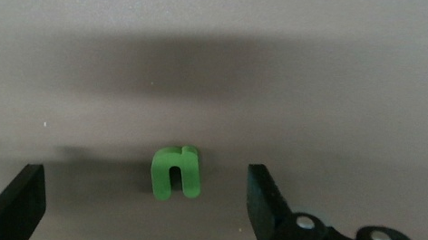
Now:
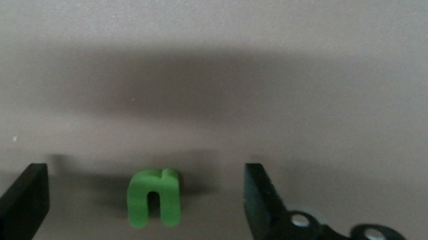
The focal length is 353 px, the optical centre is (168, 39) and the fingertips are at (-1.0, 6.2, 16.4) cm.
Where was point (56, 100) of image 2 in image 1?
[81, 87]
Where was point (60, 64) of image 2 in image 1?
[83, 54]
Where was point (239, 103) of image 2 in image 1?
[251, 82]
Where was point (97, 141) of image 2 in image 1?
[120, 123]
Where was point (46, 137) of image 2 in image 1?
[73, 121]
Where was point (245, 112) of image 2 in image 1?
[256, 91]
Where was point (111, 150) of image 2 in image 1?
[133, 131]
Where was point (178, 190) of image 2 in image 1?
[197, 164]
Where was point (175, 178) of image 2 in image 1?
[194, 153]
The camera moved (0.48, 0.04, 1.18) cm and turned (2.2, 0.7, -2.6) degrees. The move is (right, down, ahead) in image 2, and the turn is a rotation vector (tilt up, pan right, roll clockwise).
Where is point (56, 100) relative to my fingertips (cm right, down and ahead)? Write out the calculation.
Same point in image 1: (81, 87)
Lens distortion: small
With the camera's turn undone = (81, 87) rotated by (-2.2, -0.7, 2.6) degrees = (73, 97)
Shift in x = 73 - 56 = 17 px
Pixels from centre = 73 - 168 = -95 px
Depth = (focal length × move right - pixels from centre × move ahead) / shift = (353 × 0.48 - (-95) × 1.18) / 17 = (169.44 - (-112.1)) / 17 = 281.54 / 17 = 16.6 cm
Right of the camera = (x - centre x) × depth / focal length = (56 - 168) × 16.6 / 353 = -5.3 cm
Down from the camera = (y - centre y) × depth / focal length = (100 - 39) × 16.6 / 353 = 2.9 cm
From the fingertips = (right, down, depth) - fingertips = (-5.3, 2.9, 16.6) - (-1.0, 6.2, 16.4) = (-4.3, -3.3, 0.2) cm
Between the fingers? no
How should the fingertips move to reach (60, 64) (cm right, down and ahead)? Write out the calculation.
Same point in image 1: (83, 54)
Lens distortion: small
With the camera's turn undone = (83, 54) rotated by (-2.2, -0.7, 2.6) degrees = (77, 64)
Shift in x = 77 - 60 = 17 px
Pixels from centre = 77 - 168 = -91 px
Depth = (focal length × move right - pixels from centre × move ahead) / shift = (353 × 0.48 - (-91) × 1.18) / 17 = (169.44 - (-107.38)) / 17 = 276.82 / 17 = 16.3 cm
Right of the camera = (x - centre x) × depth / focal length = (60 - 168) × 16.3 / 353 = -5.0 cm
Down from the camera = (y - centre y) × depth / focal length = (64 - 39) × 16.3 / 353 = 1.2 cm
From the fingertips = (right, down, depth) - fingertips = (-5.0, 1.2, 16.3) - (-1.0, 6.2, 16.4) = (-4.0, -5.0, -0.1) cm
Between the fingers? no
